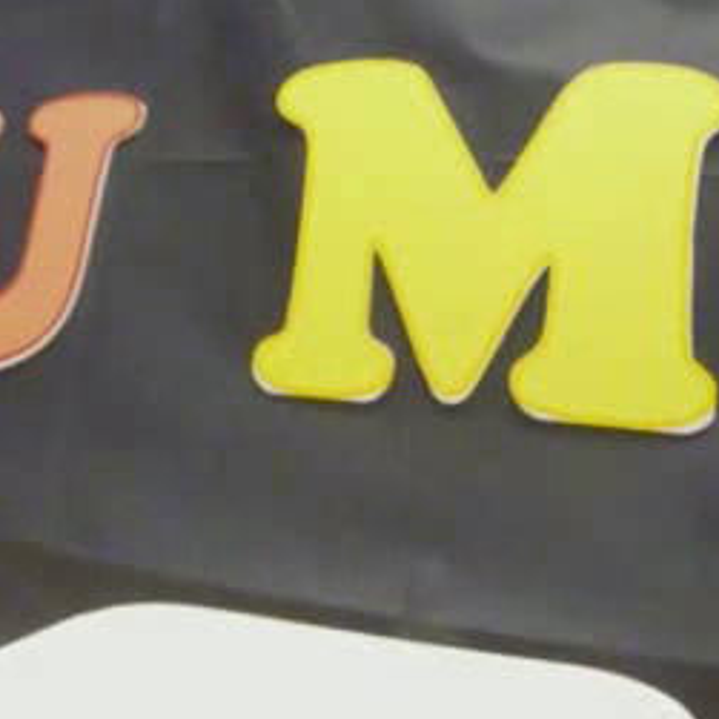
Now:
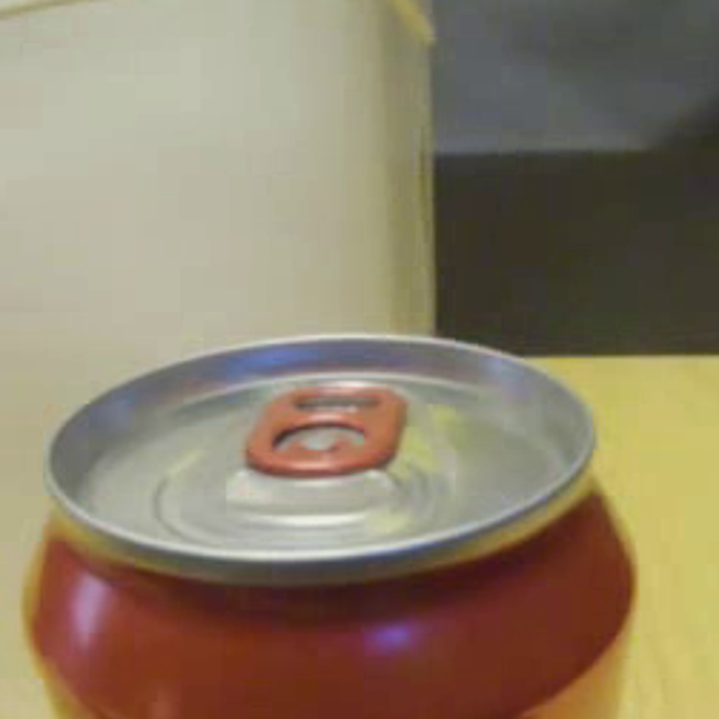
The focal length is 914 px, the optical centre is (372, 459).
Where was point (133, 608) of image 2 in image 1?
moved
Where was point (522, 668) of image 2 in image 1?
moved
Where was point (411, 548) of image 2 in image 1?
out of view
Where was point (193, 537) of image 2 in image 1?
out of view
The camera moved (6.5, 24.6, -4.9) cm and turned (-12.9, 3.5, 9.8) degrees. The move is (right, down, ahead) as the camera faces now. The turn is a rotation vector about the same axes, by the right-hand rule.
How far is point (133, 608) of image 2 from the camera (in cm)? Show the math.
Match in image 1: it moved, so can't triangulate
Depth by eye ≈ 8.0 cm
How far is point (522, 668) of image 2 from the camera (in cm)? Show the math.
Match in image 1: it moved, so can't triangulate
Depth by eye ≈ 7.8 cm
